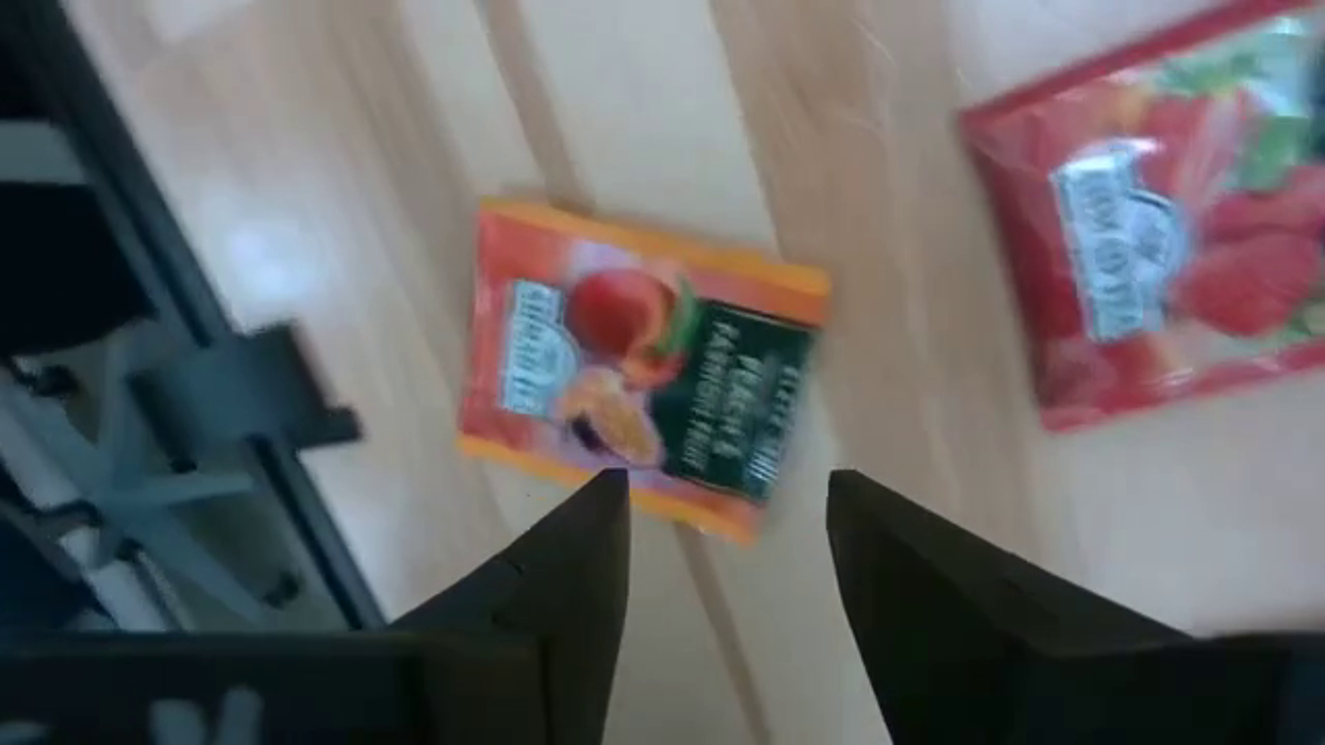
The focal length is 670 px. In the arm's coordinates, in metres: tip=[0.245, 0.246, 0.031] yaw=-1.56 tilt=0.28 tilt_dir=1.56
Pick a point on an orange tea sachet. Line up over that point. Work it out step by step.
Orange tea sachet: at (636, 371)
Spot straight below the gripper: (763, 402)
Offset right in the image ~ -0.028 m
Offset up in the image ~ 0.005 m
Image right, in the arm's axes = (cos(yaw), sin(yaw)) = (cos(-1.56), sin(-1.56)) = (0.011, -1.000)
Image up, in the arm's axes = (-sin(yaw), cos(yaw)) = (1.000, 0.011)
Move = offset right * image right + offset up * image up = -0.028 * (0.011, -1.000) + 0.005 * (1.000, 0.011) = (0.005, 0.028) m
New position = tip + move = (0.245, 0.246) + (0.005, 0.028) = (0.250, 0.274) m
Length of the move = sqrt(0.005**2 + 0.028**2) = 0.028 m
Already lined up (within 0.02 m)? 0.028 >= 0.02, so no
